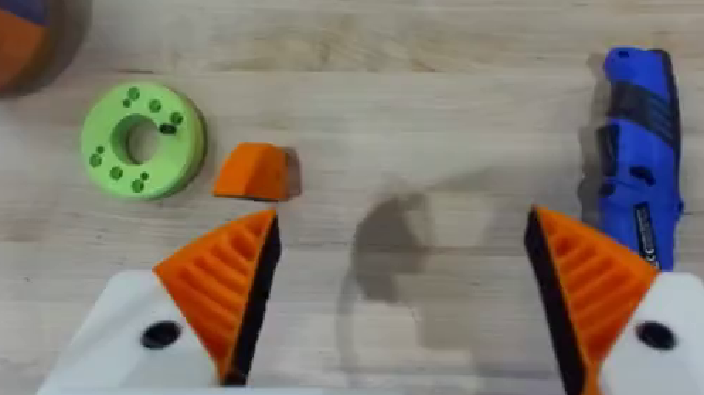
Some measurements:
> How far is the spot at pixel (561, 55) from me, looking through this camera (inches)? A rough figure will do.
15 in
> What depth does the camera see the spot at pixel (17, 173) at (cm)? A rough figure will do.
43 cm
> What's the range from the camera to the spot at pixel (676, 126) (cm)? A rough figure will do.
33 cm
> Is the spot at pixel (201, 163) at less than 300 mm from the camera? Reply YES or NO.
NO
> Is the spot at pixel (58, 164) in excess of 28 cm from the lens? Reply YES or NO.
YES
